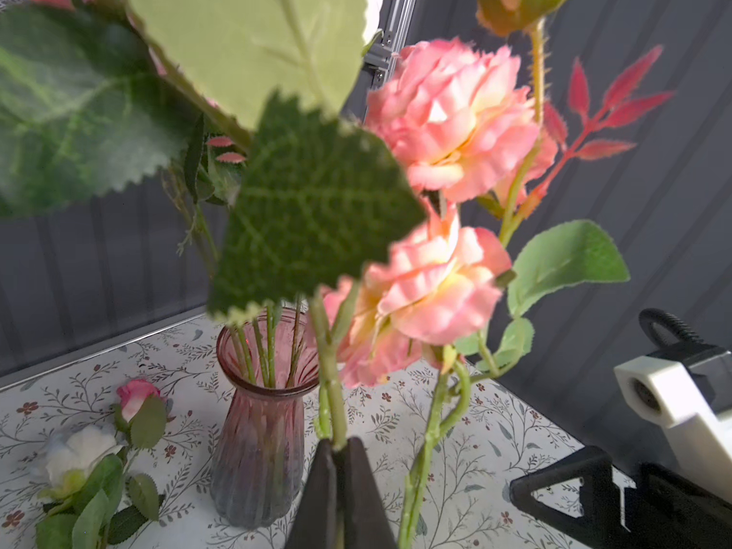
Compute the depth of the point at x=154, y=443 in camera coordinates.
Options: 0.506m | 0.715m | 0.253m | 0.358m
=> 0.358m
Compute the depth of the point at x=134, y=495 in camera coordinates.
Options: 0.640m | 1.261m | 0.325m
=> 0.325m
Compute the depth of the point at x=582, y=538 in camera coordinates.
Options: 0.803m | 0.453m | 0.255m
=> 0.255m
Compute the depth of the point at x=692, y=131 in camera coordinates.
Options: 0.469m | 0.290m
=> 0.469m
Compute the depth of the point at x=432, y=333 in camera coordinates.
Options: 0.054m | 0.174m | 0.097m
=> 0.097m
